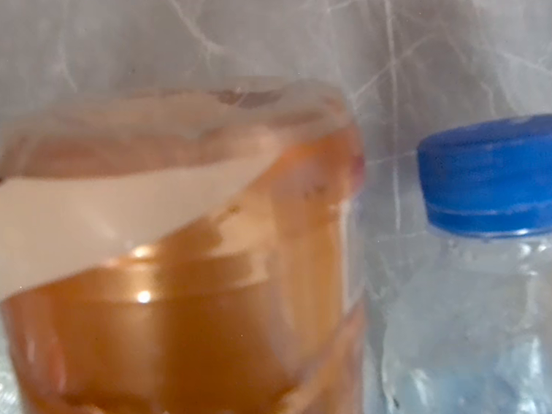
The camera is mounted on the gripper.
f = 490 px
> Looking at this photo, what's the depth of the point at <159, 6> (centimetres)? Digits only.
11.6
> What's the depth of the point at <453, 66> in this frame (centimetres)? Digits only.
14.0
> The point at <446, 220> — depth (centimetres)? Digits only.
11.1
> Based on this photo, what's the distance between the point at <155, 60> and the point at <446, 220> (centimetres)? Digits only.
7.5
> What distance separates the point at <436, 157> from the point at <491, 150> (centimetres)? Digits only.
1.1
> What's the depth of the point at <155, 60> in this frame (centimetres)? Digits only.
11.7
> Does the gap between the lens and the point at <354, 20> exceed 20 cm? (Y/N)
N
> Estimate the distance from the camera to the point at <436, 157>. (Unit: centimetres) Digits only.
10.8
